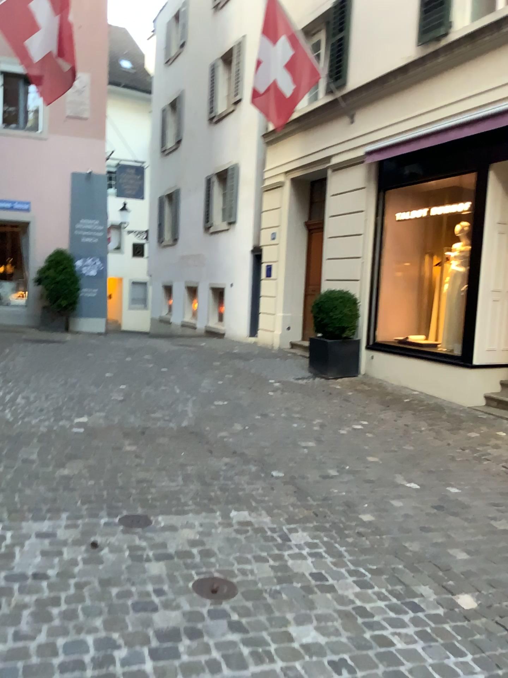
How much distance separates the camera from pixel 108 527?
303 centimetres

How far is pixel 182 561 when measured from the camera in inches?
108

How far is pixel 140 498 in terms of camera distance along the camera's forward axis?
348 centimetres

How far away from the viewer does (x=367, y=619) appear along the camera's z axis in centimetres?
244

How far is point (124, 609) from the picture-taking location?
229 cm

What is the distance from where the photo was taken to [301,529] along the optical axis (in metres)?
3.29

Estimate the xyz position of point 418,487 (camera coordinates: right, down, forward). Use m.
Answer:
(1.26, 1.19, 4.30)

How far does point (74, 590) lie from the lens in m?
2.38

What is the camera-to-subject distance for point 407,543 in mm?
3289

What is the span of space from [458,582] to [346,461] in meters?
1.90

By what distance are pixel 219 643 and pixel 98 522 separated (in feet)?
3.87

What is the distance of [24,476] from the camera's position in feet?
11.8

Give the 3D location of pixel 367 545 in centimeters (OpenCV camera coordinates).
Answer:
(65, 121, 319)

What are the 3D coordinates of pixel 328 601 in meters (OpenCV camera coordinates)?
(0.34, 1.22, 2.55)
